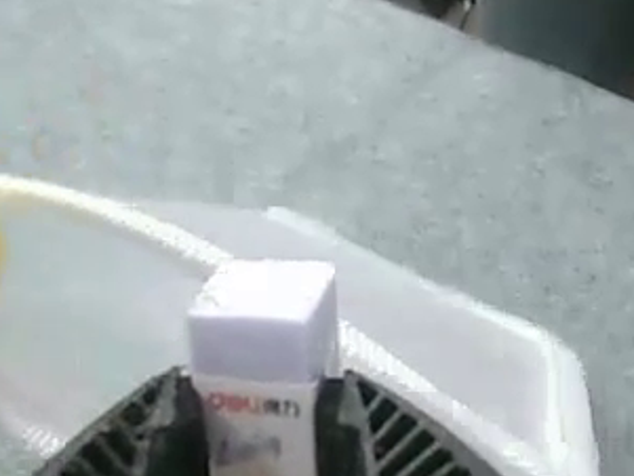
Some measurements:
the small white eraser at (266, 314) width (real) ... 2.1 cm.
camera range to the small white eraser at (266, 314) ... 12.8 cm.
